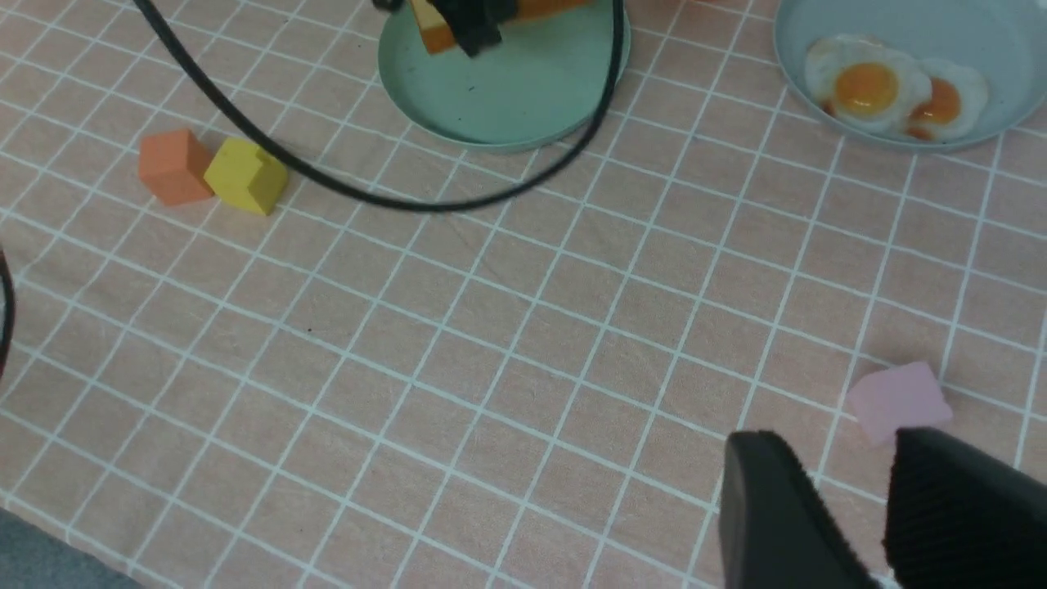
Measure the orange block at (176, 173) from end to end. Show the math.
True span ~ 5.0 cm
Endpoints: (168, 131), (183, 203)
Span in the image = sqrt((183 - 168)**2 + (203 - 131)**2) = 74 px
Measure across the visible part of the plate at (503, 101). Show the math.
True span ~ 16.6 cm
Endpoints: (382, 82), (606, 74)
Span in the image = sqrt((606 - 382)**2 + (82 - 74)**2) = 224 px
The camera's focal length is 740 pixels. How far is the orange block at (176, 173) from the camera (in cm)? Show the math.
Depth = focal length * true span / span in the image = 740 * 5.0 / 74 = 50.0 cm
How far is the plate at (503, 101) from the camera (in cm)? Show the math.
Depth = focal length * true span / span in the image = 740 * 16.6 / 224 = 54.8 cm
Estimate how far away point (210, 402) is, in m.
0.467
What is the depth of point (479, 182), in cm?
52.3
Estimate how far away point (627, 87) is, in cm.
54.8
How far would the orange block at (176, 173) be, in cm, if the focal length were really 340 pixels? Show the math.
Depth = focal length * true span / span in the image = 340 * 5.0 / 74 = 23.0 cm
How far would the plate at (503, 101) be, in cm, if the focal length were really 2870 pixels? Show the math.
Depth = focal length * true span / span in the image = 2870 * 16.6 / 224 = 212.7 cm
